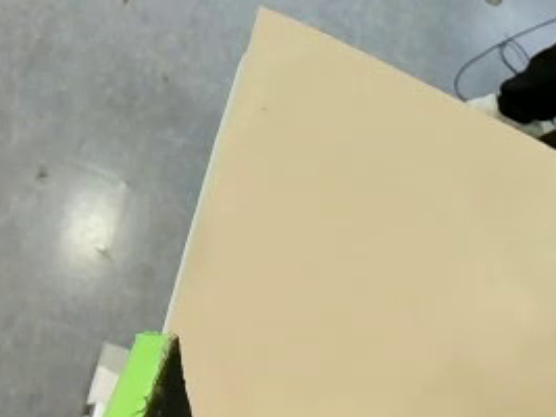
(1) Work out how far the spot at x=205, y=253 is from the camera's viewpoint. Report lengths in m. Return JSON.
Solution: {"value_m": 0.45}
(2) Work out how far the spot at x=336, y=180 is from the camera's viewpoint. Report lengths in m. Return JSON.
Solution: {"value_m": 0.51}
(3) Work out how far the spot at x=23, y=7 is from the camera's viewpoint. Report lengths in m. Return JSON.
Solution: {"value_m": 1.38}
